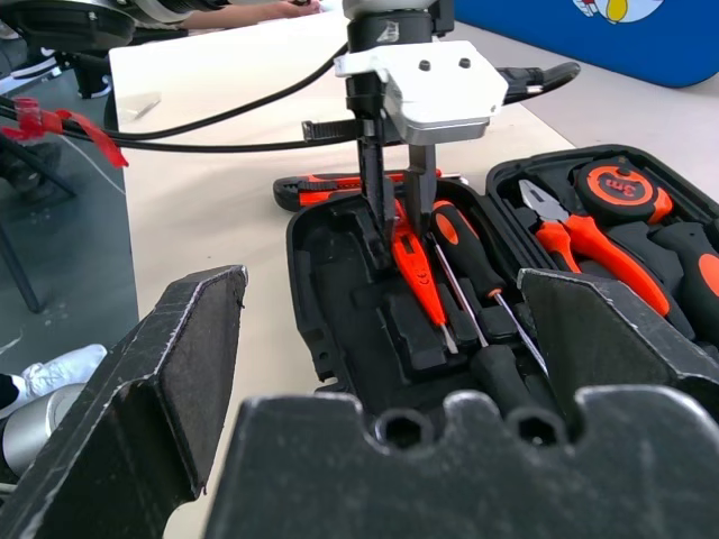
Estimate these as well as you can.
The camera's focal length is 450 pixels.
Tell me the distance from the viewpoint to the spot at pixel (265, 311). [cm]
29.0 cm

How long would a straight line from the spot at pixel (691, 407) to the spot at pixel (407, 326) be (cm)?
20.4 cm

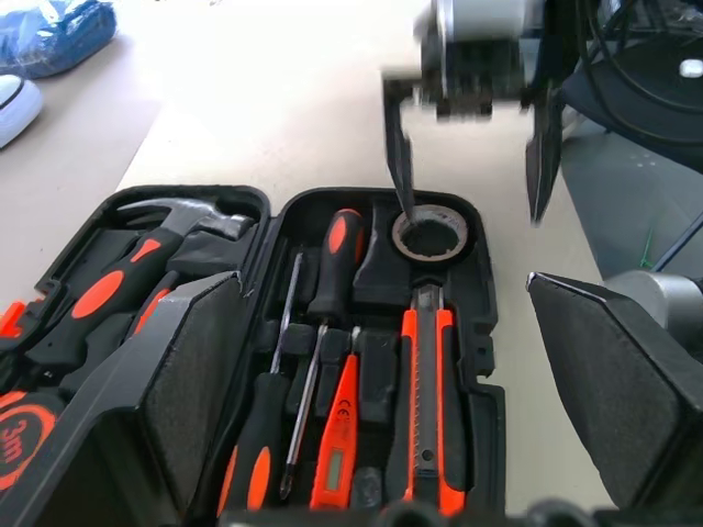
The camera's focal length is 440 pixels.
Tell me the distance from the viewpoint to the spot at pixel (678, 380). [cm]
6.0 cm

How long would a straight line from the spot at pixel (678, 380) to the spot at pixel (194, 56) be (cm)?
61.7 cm

